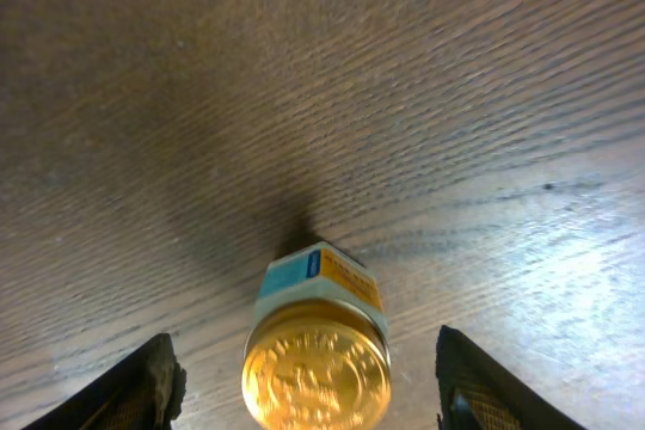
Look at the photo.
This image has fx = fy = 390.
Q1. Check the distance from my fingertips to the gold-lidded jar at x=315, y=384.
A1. My estimate: 1.1 cm.

